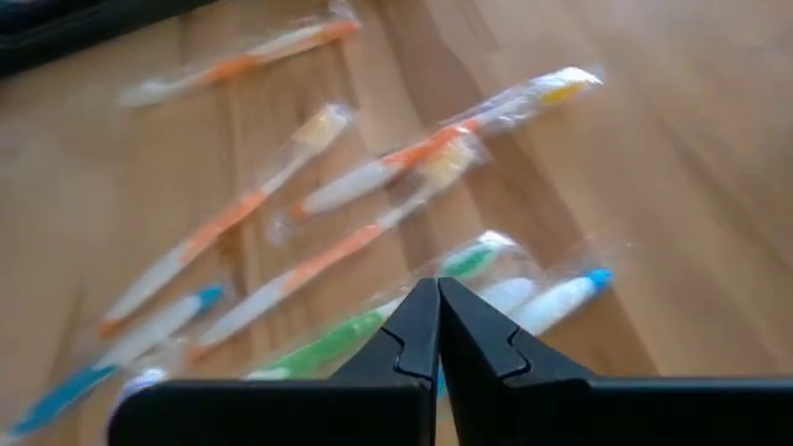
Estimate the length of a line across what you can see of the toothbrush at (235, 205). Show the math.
Real span ≈ 19.1 cm
Opposite edges: (99, 325), (346, 109)
Apparent span = sqrt((346 - 99)^2 + (325 - 109)^2) = 328 px
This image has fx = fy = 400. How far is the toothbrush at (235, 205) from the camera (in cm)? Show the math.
Distance = focal length * real span / apparent span = 400 * 19.1 / 328 = 23.3 cm
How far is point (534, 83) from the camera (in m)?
0.24
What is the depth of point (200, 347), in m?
0.20
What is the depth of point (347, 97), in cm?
26.7
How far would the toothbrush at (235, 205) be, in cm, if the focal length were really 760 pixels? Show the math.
Distance = focal length * real span / apparent span = 760 * 19.1 / 328 = 44.3 cm
